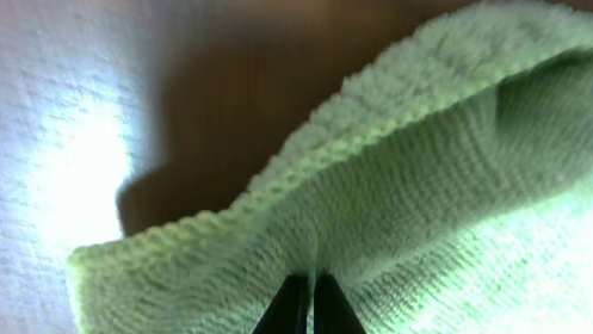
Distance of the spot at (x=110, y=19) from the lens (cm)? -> 6.8cm
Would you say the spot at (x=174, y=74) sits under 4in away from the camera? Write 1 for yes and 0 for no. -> 1
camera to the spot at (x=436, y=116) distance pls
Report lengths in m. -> 0.076m
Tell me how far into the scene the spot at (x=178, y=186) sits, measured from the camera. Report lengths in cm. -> 8.1cm
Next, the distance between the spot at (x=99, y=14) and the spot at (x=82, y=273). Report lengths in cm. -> 5.3cm
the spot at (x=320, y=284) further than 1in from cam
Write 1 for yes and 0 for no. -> 1
